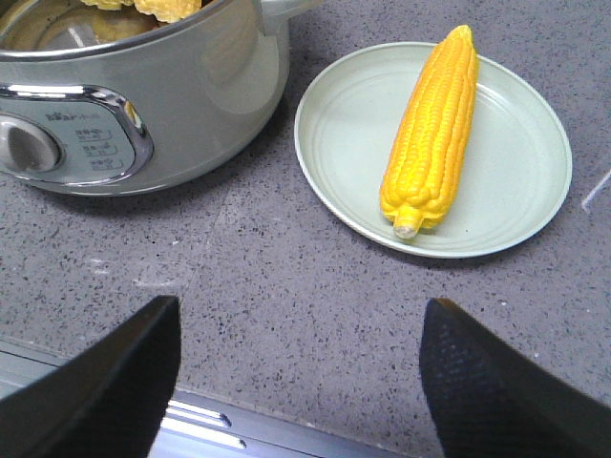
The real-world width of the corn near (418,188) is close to 0.046 meters.
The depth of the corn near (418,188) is 0.296 meters.
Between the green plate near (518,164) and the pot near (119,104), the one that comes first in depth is the pot.
